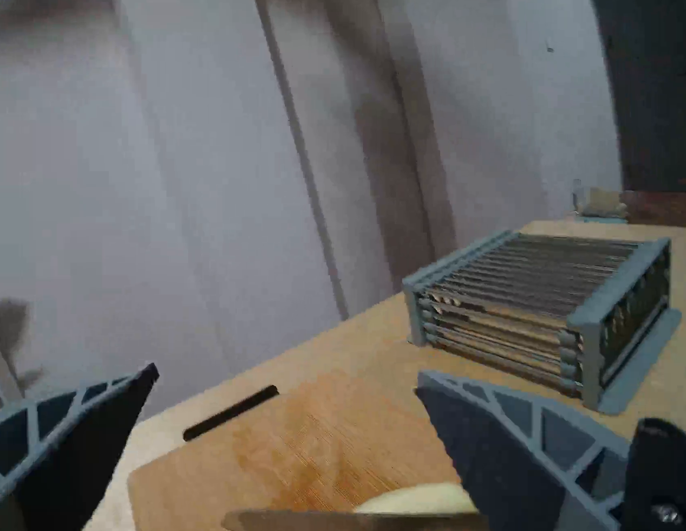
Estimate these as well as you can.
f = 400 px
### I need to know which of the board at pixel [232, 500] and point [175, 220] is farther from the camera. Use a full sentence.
Checking the board at pixel [232, 500] against point [175, 220], the farther from the camera turns out to be point [175, 220].

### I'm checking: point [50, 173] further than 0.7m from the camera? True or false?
True

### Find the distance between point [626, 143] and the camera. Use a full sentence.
Relative to the camera, point [626, 143] sits at a depth of 3.59m.

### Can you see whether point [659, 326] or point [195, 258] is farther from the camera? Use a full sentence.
When point [659, 326] and point [195, 258] are compared by camera distance, the farther is point [195, 258].

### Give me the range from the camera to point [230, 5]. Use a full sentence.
Point [230, 5] sits 1.37m from the camera.

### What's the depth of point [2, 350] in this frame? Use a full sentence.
The estimated depth of point [2, 350] from the camera is 1.19m.

